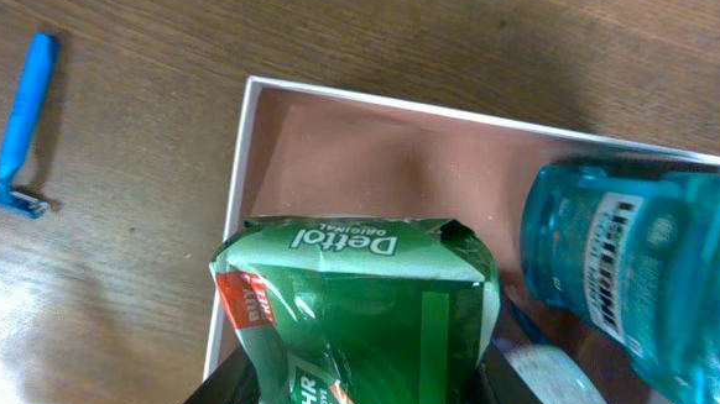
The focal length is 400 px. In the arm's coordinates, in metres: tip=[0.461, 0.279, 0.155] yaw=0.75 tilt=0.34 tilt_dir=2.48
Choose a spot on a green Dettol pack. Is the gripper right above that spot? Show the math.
Green Dettol pack: pixel (359, 297)
Going straight down, the gripper lands at: (337, 352)
Offset right in the picture: about 0.006 m
Offset up in the picture: about 0.021 m
Picture right, in the arm's axes = (cos(yaw), sin(yaw)) = (cos(0.75), sin(0.75)) = (0.732, 0.682)
Picture up, in the arm's axes = (-sin(yaw), cos(yaw)) = (-0.682, 0.732)
Move = offset right * picture right + offset up * picture up = 0.006 * (0.732, 0.682) + 0.021 * (-0.682, 0.732) = (-0.010, 0.019) m
Goal = tip + move = (0.461, 0.279) + (-0.010, 0.019) = (0.451, 0.298) m
Length of the move = sqrt((-0.010)^2 + 0.019^2) = 0.021 m
Lined up (within 0.02 m)? 0.021 >= 0.02, so no
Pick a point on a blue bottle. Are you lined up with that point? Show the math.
Blue bottle: pixel (629, 241)
Going straight down, the gripper lands at: (337, 352)
Offset right in the picture: about 0.103 m
Offset up in the picture: about 0.017 m
Picture right, in the arm's axes = (cos(yaw), sin(yaw)) = (cos(0.75), sin(0.75)) = (0.732, 0.682)
Picture up, in the arm's axes = (-sin(yaw), cos(yaw)) = (-0.682, 0.732)
Move = offset right * picture right + offset up * picture up = 0.103 * (0.732, 0.682) + 0.017 * (-0.682, 0.732) = (0.064, 0.083) m
Goal = tip + move = (0.461, 0.279) + (0.064, 0.083) = (0.525, 0.362) m
Length of the move = sqrt(0.064^2 + 0.083^2) = 0.105 m
Lined up (within 0.02 m)? 0.105 >= 0.02, so no
